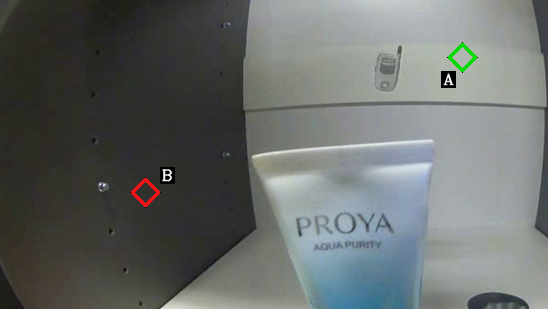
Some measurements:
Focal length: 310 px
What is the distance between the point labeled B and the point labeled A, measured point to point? The distance is about 12.2 inches.
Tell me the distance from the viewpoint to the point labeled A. Somewhere near 9.9 inches.
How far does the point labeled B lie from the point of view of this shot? 8.2 inches or so.
